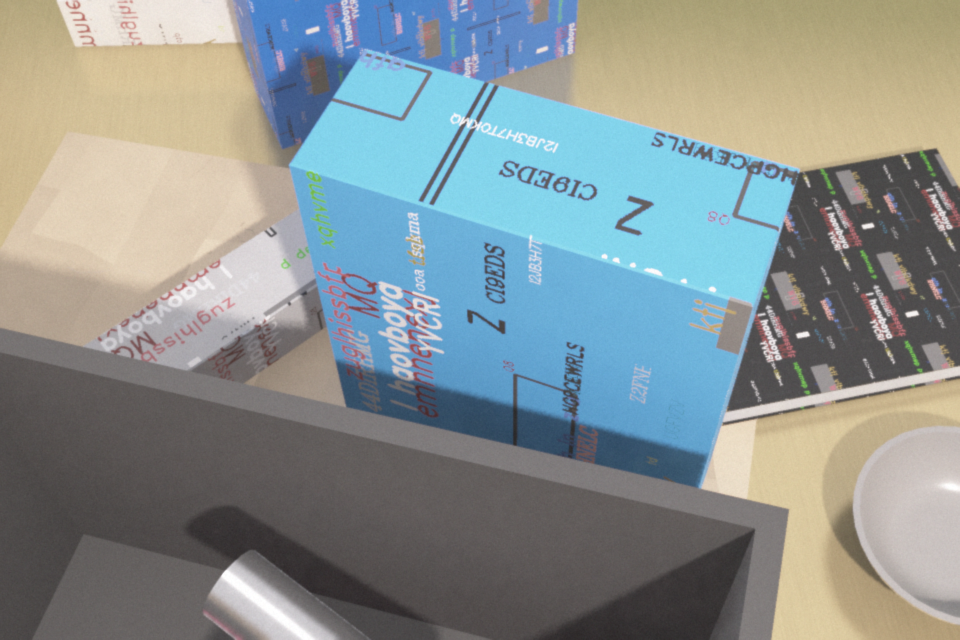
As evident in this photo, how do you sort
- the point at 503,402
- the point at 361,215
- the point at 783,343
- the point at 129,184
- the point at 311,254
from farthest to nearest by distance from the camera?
the point at 129,184, the point at 783,343, the point at 503,402, the point at 311,254, the point at 361,215

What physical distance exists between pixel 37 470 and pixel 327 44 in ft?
0.899

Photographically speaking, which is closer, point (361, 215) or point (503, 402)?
point (361, 215)

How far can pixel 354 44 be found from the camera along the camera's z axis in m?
0.642

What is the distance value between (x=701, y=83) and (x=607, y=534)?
1.269ft

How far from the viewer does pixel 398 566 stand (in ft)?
1.548

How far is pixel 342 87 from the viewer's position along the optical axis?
1.352ft

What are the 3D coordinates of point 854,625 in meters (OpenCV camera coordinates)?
(0.165, 0.134, 0.519)

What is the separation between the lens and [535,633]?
494 millimetres

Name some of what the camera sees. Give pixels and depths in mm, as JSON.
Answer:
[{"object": "box", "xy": [534, 266], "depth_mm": 385}]

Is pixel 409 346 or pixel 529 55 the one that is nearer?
pixel 409 346

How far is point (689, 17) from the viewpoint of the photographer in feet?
2.417

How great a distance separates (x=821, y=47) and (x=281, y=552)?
1.483 feet

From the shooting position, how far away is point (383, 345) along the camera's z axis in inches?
18.46

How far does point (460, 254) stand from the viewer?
396 millimetres

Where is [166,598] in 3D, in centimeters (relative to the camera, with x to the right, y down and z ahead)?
(-14.0, 12.5, 52.9)

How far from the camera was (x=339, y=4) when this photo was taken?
617 mm

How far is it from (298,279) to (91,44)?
0.261 meters
